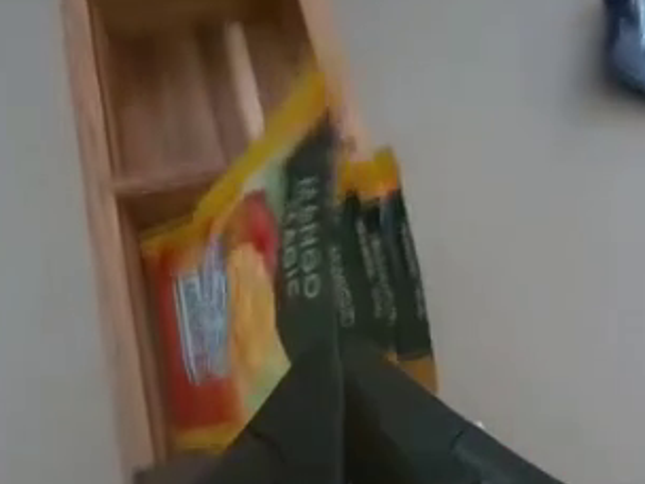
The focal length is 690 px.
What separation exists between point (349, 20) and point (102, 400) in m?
0.165

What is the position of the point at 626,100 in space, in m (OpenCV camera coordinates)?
(0.112, -0.052, 0.262)

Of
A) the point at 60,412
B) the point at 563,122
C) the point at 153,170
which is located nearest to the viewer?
the point at 60,412

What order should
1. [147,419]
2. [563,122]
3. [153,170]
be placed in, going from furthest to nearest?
[563,122] → [153,170] → [147,419]

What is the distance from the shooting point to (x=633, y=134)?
257 mm

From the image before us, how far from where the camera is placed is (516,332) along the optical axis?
0.750 ft

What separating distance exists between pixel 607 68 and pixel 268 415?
23.6 cm

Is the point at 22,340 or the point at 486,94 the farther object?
the point at 486,94

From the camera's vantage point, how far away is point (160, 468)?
0.155 meters

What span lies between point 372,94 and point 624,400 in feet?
0.439

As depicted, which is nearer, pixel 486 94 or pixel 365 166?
pixel 365 166

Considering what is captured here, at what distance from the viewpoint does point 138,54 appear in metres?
0.242

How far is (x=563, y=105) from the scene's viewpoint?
260 millimetres

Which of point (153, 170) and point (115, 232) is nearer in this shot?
point (115, 232)

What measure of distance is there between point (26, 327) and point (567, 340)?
0.176 metres

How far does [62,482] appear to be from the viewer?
20.0 cm

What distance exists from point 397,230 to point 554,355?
90mm

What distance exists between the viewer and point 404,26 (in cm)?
26.6

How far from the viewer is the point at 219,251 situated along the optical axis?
17.7 cm

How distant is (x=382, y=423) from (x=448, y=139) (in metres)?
0.188

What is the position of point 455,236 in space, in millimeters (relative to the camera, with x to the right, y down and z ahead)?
(45, -2, 238)

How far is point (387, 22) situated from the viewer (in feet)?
0.875

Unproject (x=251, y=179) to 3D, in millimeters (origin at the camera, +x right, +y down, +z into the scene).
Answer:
(-19, -16, 179)
